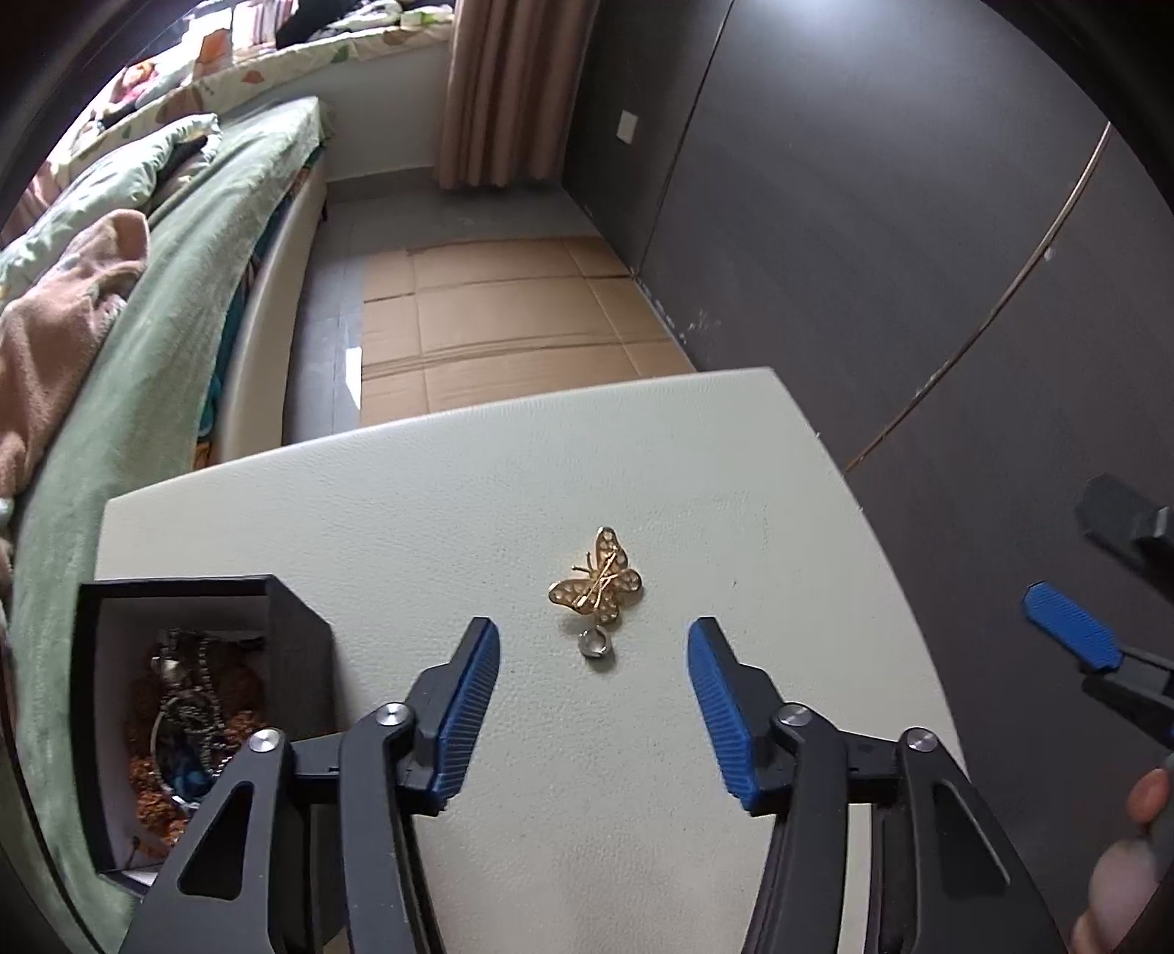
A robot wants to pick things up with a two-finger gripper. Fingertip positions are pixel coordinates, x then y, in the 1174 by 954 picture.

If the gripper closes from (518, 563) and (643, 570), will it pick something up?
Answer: No

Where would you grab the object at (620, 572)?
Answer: [[547, 666], [634, 495]]

